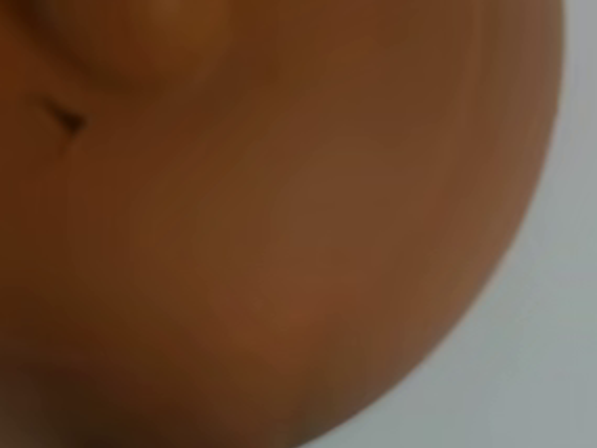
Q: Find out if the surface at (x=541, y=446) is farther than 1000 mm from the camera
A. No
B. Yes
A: A.
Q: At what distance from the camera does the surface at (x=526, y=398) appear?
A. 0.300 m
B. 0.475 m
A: B.
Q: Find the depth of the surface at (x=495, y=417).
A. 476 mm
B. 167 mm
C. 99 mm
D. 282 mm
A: A.
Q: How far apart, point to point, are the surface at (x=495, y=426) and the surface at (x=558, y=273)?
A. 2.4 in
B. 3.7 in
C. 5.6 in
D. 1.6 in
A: A.
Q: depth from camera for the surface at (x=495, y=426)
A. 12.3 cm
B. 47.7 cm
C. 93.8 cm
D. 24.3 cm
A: B.
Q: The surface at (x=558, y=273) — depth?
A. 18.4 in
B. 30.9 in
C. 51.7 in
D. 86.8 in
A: A.
